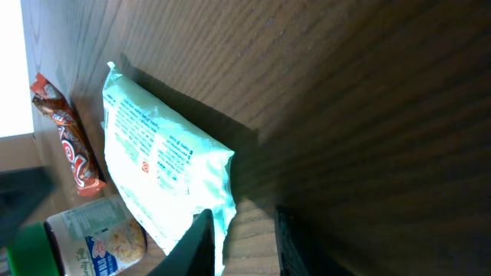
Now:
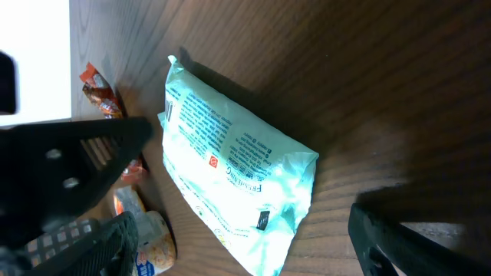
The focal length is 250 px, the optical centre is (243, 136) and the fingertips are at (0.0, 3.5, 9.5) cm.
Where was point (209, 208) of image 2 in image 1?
[147, 215]
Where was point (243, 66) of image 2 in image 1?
[173, 69]
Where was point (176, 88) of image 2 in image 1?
[111, 94]
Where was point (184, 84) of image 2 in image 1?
[120, 90]
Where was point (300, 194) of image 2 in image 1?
[226, 194]
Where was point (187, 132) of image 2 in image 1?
[122, 138]
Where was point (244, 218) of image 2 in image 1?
[178, 222]
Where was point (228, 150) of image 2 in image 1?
[156, 154]
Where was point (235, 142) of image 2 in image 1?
[162, 146]
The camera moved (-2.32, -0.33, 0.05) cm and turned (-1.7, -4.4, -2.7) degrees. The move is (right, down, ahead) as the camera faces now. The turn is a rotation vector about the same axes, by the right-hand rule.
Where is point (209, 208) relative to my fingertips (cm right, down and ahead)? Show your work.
In image 1: (147, 215)
Lens distortion: small
Without the rotation = (147, 215) rotated by (1.7, 4.4, 2.7) degrees = (166, 201)
Shift in x = 166 - 209 = -43 px
Pixels from centre = 166 - 243 = -77 px
Depth = (focal length · move right - pixels from centre · move ahead) / shift = (250 · (-2.32) - (-77) · 0.05) / (-43) = (-580 - (-3.85)) / (-43) = -576.15 / (-43) = 13.4 cm
Right of the camera = (x - centre x) · depth / focal length = (209 - 243) · 13.4 / 250 = -1.8 cm
Down from the camera = (y - centre y) · depth / focal length = (208 - 136) · 13.4 / 250 = 3.9 cm
Offset = (right, down, depth) - fingertips = (-1.8, 3.9, 13.4) - (0.0, 3.5, 9.5) = (-1.8, 0.4, 3.9) cm
Is that point where the fingertips would close? no
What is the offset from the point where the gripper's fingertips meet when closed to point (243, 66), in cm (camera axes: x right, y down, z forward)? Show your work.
In image 1: (173, 69)
Lens distortion: small
Without the rotation = (173, 69) rotated by (1.7, 4.4, 2.7) degrees = (196, 59)
Shift in x = 196 - 243 = -47 px
Pixels from centre = 196 - 243 = -47 px
Depth = (focal length · move right - pixels from centre · move ahead) / shift = (250 · (-2.32) - (-47) · 0.05) / (-47) = (-580 - (-2.35)) / (-47) = -577.65 / (-47) = 12.3 cm
Right of the camera = (x - centre x) · depth / focal length = (243 - 243) · 12.3 / 250 = 0.0 cm
Down from the camera = (y - centre y) · depth / focal length = (66 - 136) · 12.3 / 250 = -3.4 cm
Offset = (right, down, depth) - fingertips = (0.0, -3.4, 12.3) - (0.0, 3.5, 9.5) = (0.0, -6.9, 2.8) cm
Is that point where the fingertips would close? no
